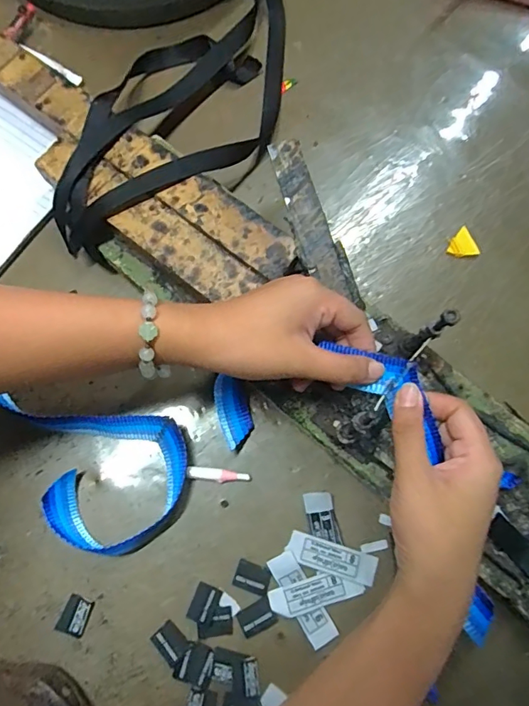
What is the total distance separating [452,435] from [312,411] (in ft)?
0.32

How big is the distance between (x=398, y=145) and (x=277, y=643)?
1.363ft

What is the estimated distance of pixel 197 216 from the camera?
351 millimetres

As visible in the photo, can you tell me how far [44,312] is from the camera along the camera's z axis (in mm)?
247

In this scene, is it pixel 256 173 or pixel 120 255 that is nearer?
pixel 120 255

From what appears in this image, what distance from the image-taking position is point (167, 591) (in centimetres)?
32.6

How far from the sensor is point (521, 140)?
0.42m

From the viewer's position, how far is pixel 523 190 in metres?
0.41

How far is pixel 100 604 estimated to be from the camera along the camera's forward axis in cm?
32.3

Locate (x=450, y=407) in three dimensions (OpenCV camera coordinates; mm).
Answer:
(115, 34, 289)

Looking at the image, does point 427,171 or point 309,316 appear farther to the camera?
point 427,171

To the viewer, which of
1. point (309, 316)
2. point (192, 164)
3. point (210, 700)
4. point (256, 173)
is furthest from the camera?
point (256, 173)

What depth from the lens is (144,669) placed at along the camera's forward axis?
312 millimetres

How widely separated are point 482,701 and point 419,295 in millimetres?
290

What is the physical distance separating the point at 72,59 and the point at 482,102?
396 mm

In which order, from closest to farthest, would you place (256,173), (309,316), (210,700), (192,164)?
(309,316) → (210,700) → (192,164) → (256,173)

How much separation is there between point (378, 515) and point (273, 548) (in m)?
0.08

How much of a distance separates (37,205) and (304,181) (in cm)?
22.7

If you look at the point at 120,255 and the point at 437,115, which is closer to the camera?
the point at 120,255

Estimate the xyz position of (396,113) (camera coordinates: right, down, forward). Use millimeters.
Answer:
(122, -220, 436)

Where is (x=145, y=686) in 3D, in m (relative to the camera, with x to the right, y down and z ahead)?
(-0.080, 0.224, 0.309)

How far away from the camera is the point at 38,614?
1.051 feet

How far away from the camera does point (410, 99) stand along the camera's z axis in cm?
43.9
